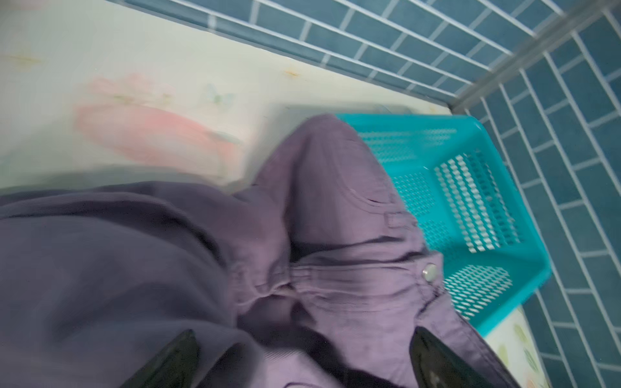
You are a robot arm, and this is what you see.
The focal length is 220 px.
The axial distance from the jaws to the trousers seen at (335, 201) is 12 cm.
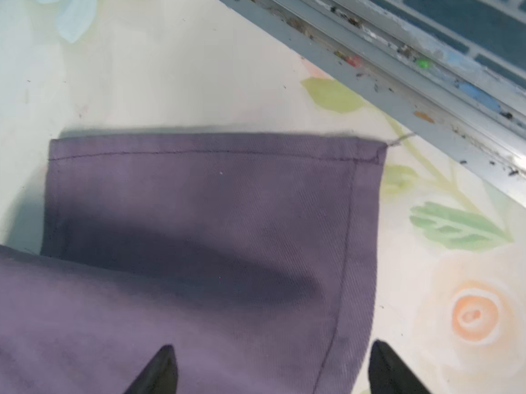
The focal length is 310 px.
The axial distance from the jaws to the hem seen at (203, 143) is 13 cm.
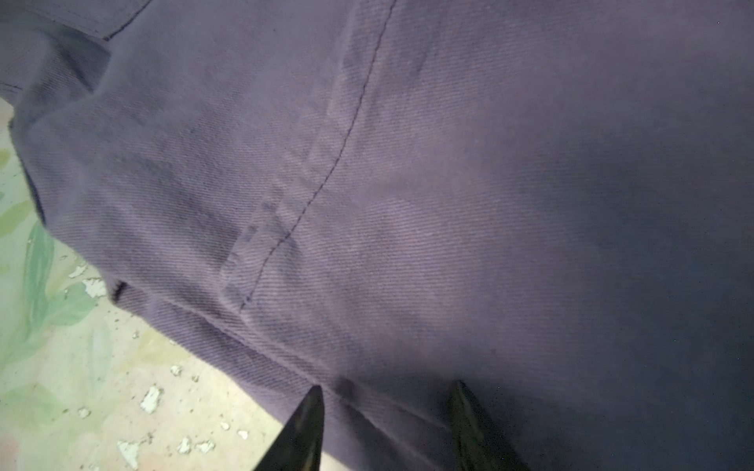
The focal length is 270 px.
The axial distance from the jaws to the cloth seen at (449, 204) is 3 cm.
